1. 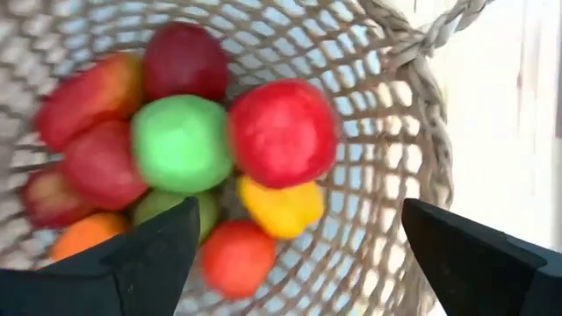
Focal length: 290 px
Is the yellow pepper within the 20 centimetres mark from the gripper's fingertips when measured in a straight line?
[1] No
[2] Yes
2

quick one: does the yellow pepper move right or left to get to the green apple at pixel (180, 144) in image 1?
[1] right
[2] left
2

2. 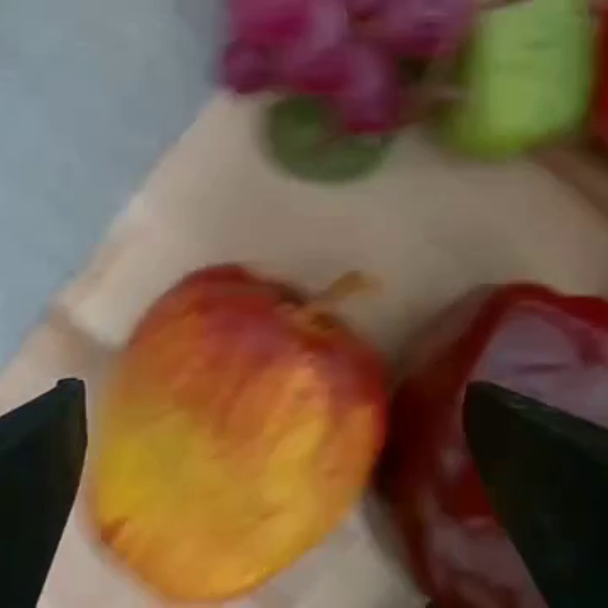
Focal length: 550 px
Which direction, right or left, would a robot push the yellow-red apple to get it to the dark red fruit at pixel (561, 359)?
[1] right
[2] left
1

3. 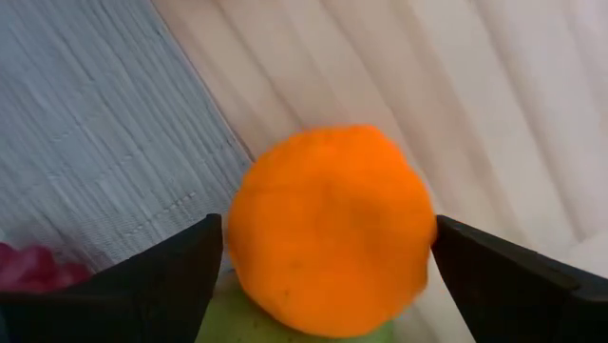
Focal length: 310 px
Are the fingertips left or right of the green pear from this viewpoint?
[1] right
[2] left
1

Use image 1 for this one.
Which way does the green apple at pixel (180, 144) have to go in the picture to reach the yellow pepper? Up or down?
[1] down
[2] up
1

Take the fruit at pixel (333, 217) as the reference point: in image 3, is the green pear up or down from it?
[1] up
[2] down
2

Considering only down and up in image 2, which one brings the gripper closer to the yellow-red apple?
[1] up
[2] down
2

